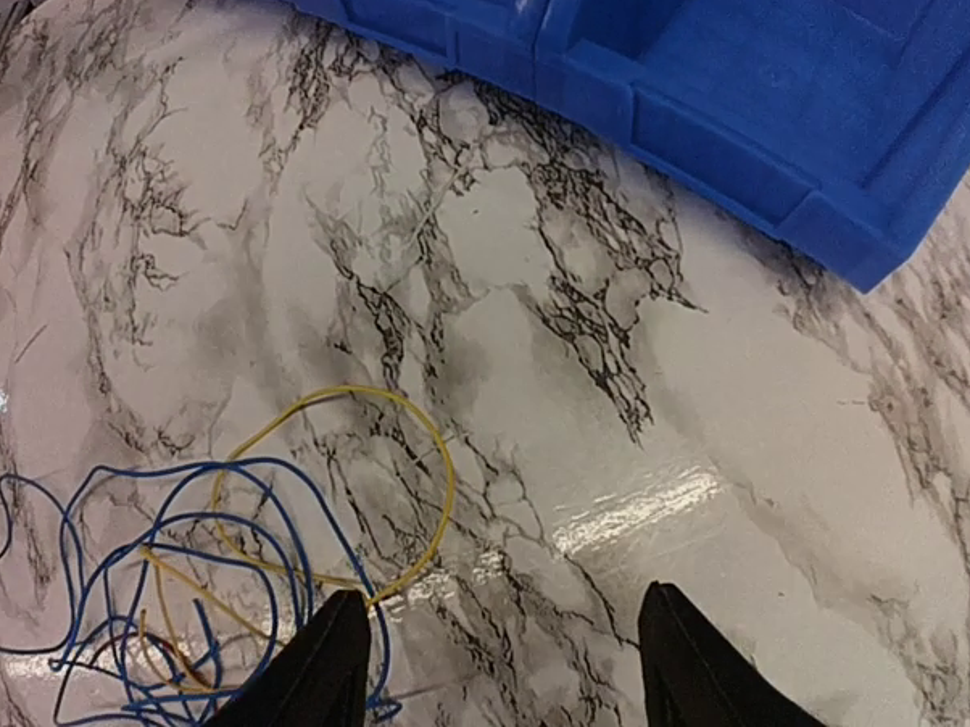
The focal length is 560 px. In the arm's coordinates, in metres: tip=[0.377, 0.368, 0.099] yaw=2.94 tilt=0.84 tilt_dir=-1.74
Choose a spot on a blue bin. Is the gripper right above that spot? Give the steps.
Blue bin: pixel (824, 91)
Spot straight below the gripper: (514, 587)
Offset right in the picture: about 0.170 m
Offset up in the picture: about 0.223 m
Picture right, in the arm's axes = (cos(yaw), sin(yaw)) = (cos(2.94), sin(2.94)) = (-0.980, 0.200)
Picture up, in the arm's axes = (-sin(yaw), cos(yaw)) = (-0.200, -0.980)
Move = offset right * picture right + offset up * picture up = 0.170 * (-0.980, 0.200) + 0.223 * (-0.200, -0.980) = (-0.211, -0.185) m
Target = tip + move = (0.377, 0.368) + (-0.211, -0.185) = (0.166, 0.183) m
Distance to move = sqrt((-0.211)^2 + (-0.185)^2) = 0.281 m
Lined up (within 0.02 m)? 0.281 >= 0.02, so no
